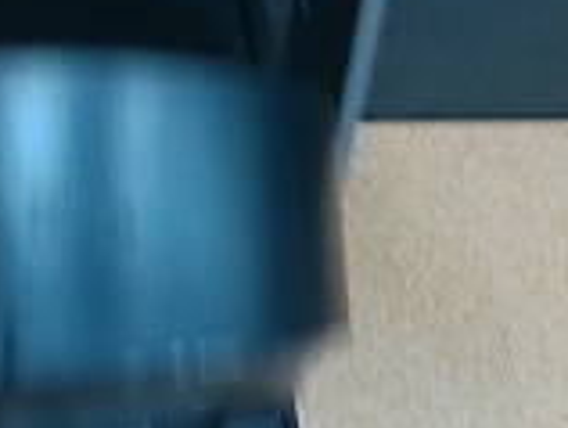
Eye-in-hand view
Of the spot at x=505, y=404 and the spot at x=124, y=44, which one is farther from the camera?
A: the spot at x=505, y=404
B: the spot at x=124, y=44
A
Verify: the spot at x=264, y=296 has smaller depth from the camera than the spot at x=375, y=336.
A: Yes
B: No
A
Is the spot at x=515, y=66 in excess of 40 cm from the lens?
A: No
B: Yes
B
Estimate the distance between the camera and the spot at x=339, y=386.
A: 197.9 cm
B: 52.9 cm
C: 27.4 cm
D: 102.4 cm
B
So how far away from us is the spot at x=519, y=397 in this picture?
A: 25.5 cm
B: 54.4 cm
B
